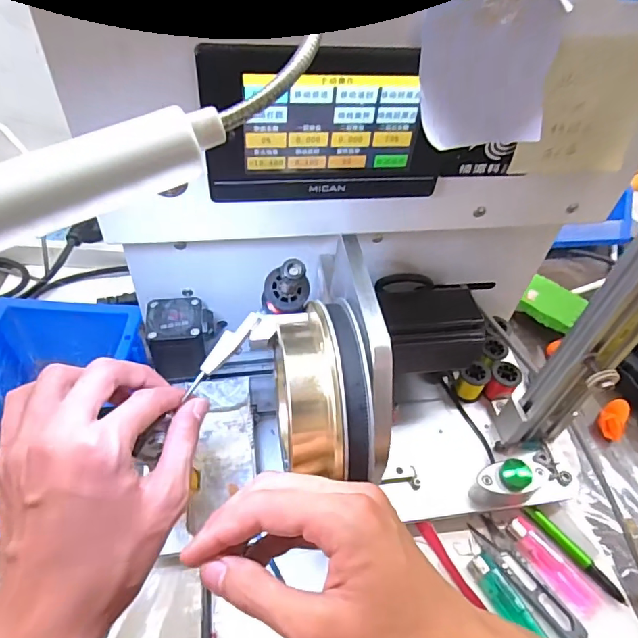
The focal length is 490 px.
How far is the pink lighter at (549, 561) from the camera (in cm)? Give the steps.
Edges: (508, 524), (597, 612)
True size ≈ 9.8 cm
Size in the image = √((597 − 508)² + (612 − 524)²) = 125 px
Depth = focal length × true size ÷ size in the image = 490 × 9.8 ÷ 125 = 38.4 cm
